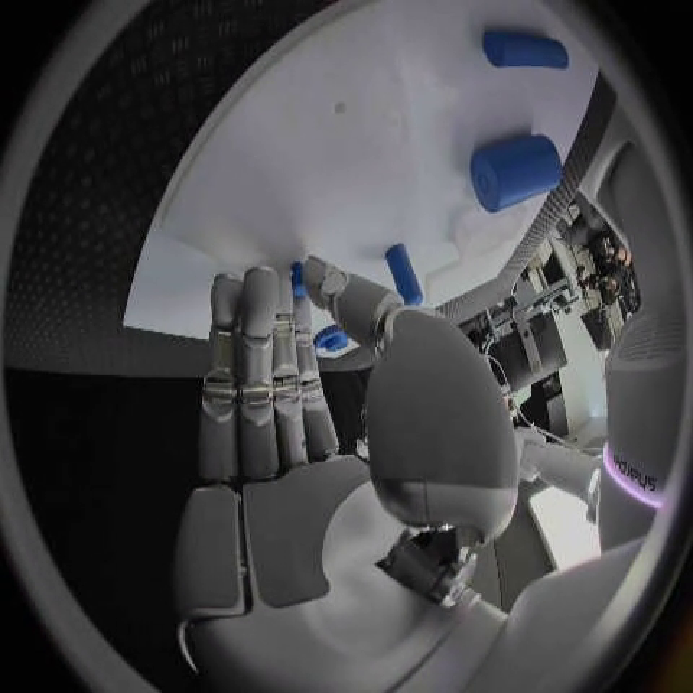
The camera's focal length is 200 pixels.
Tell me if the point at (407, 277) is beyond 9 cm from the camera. yep
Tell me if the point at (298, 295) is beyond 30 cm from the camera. nope
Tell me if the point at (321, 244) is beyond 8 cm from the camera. yep
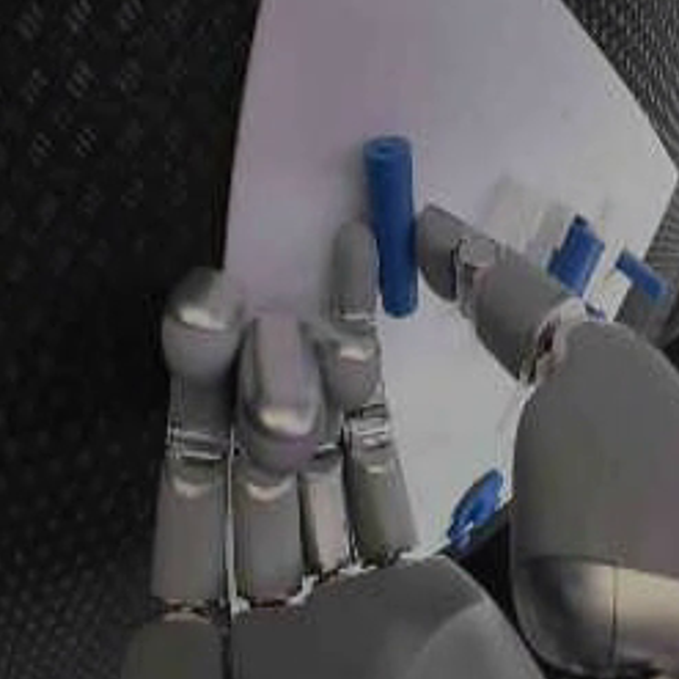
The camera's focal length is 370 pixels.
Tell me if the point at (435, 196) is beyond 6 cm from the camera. yep
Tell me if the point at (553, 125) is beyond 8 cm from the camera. yep
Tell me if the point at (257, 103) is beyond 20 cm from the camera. nope
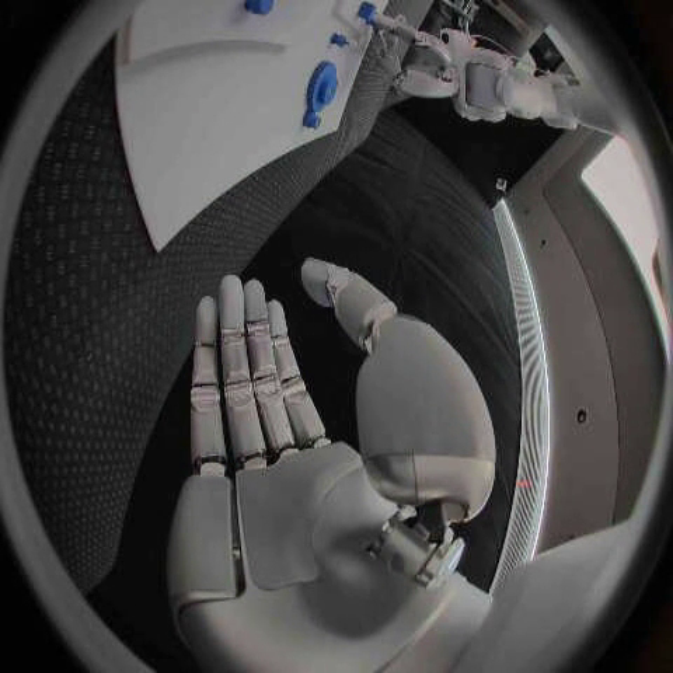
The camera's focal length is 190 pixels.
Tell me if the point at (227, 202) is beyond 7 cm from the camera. yep
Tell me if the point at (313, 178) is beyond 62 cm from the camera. nope
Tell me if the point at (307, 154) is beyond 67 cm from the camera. nope
